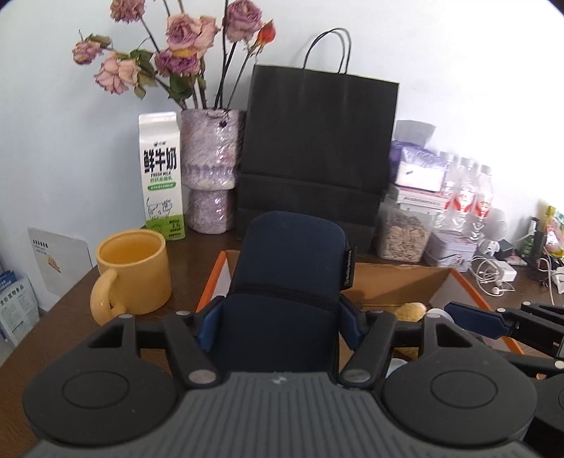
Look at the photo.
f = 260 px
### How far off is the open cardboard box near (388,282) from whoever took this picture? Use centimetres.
33.4 centimetres

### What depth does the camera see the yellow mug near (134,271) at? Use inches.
10.2 inches

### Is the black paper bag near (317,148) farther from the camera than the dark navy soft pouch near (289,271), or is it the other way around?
the black paper bag

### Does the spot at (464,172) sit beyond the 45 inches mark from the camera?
no

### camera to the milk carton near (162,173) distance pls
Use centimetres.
41.0 centimetres

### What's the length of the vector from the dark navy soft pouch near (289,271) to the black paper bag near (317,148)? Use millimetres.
340 millimetres

